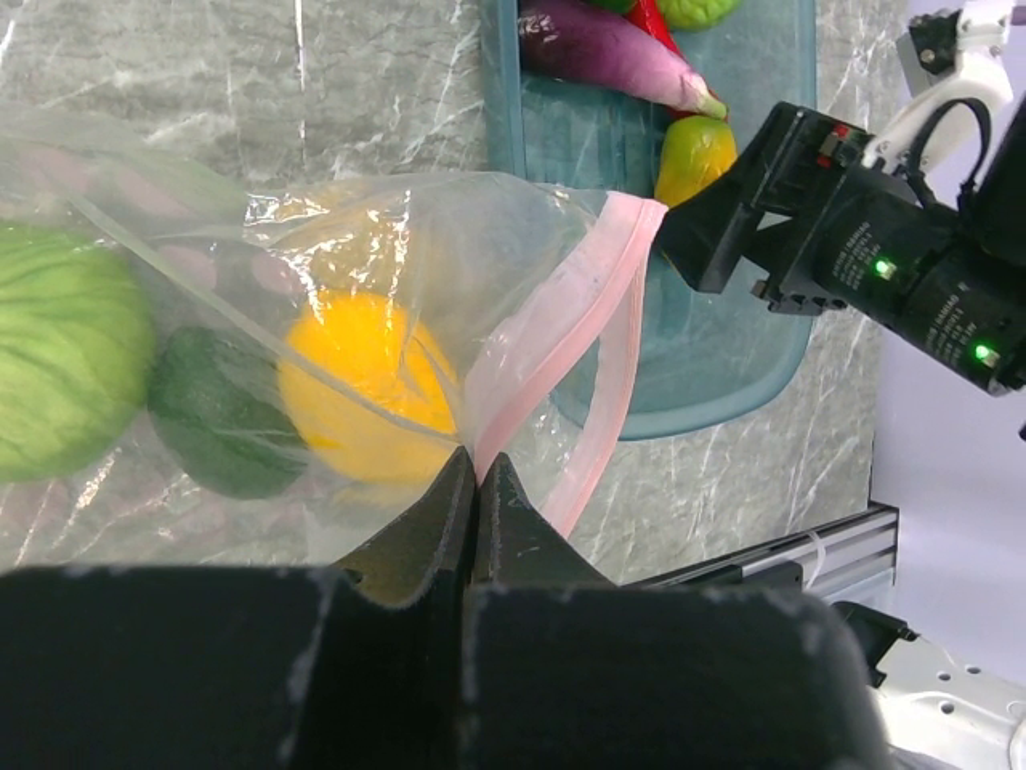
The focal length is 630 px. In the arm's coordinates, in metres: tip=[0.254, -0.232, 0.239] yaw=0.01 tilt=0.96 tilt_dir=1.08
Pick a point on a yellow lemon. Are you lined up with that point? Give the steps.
Yellow lemon: at (355, 336)
Where the gripper would land, going straight down: (318, 409)
Gap right in the image: about 0.012 m
Gap up in the image: about 0.030 m
Image right, in the arm's axes = (cos(yaw), sin(yaw)) = (cos(0.01), sin(0.01)) = (1.000, 0.010)
Image up, in the arm's axes = (-sin(yaw), cos(yaw)) = (-0.010, 1.000)
Move = gap right * image right + gap up * image up = 0.012 * (1.000, 0.010) + 0.030 * (-0.010, 1.000) = (0.012, 0.030) m
New position = tip + move = (0.254, -0.232) + (0.012, 0.030) = (0.266, -0.202) m
Distance to move = sqrt(0.012^2 + 0.030^2) = 0.032 m
Lined up (within 0.02 m)? 0.032 >= 0.02, so no
